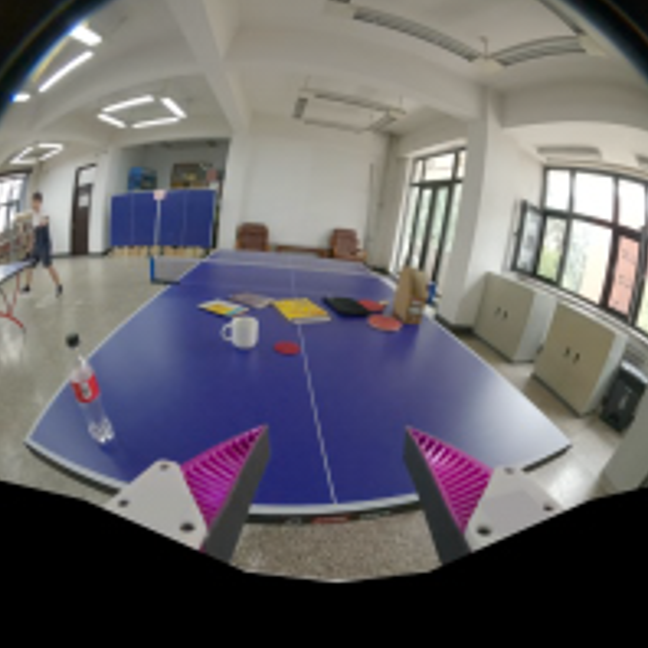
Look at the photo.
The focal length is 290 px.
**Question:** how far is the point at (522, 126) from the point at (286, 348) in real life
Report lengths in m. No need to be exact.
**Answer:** about 3.8 metres

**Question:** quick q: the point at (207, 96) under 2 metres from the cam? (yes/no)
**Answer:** no

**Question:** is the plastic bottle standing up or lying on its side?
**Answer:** it's standing upright.

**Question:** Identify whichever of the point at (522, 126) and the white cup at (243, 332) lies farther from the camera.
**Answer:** the point at (522, 126)

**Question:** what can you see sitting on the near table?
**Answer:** there's a bottle with a red label, a white mug, a red round thing, some yellow and other flat items, a black flat item and a brown cardboard-looking object.

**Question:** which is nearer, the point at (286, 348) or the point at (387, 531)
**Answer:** the point at (286, 348)

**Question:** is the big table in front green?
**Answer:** no, it's blue.

